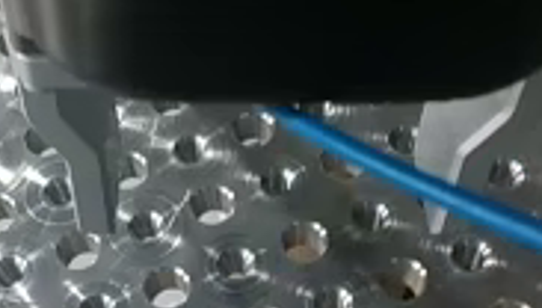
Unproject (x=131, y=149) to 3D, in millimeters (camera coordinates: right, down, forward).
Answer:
(-29, -1, 189)

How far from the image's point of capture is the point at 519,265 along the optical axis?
6.83 inches

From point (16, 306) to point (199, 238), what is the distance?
38 mm

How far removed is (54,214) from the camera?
18.1cm

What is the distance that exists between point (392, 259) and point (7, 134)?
85 millimetres

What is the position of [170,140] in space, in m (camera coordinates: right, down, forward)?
(-0.021, -0.003, 0.190)

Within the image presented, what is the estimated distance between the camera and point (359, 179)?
184 millimetres

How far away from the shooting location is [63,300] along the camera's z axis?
0.17m

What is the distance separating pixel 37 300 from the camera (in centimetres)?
17.1

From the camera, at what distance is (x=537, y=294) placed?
0.17m

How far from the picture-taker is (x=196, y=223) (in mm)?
179

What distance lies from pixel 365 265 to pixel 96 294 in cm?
5.2

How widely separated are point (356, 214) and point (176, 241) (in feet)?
0.12

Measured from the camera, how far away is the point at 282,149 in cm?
18.8

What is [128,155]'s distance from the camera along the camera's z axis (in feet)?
0.62

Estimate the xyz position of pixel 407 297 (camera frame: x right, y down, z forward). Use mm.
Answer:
(25, 27, 171)
